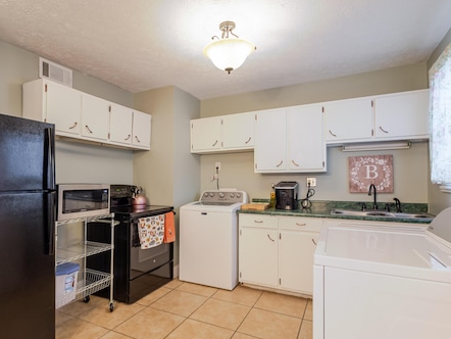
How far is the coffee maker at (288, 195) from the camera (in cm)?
306.8
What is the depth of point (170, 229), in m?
3.074
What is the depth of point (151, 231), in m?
2.818
